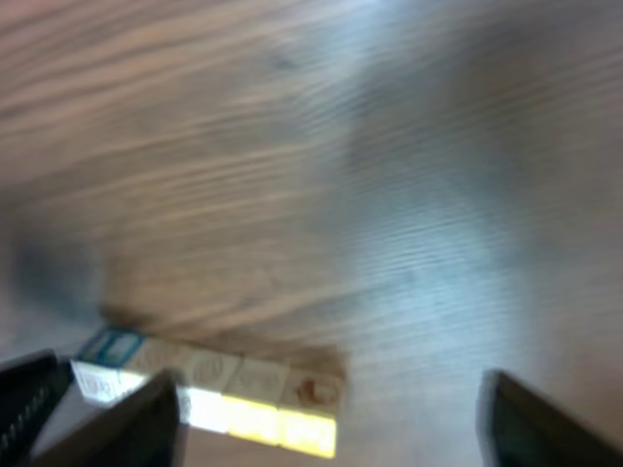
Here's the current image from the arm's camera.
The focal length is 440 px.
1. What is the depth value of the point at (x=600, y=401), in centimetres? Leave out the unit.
20.5
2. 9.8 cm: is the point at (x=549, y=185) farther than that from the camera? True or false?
true
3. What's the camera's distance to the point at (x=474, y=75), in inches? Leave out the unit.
6.0
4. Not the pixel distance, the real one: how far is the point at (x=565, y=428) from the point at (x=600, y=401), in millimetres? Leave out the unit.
181
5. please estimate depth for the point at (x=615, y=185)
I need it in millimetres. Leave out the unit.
157
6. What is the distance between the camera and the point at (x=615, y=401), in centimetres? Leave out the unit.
20.2
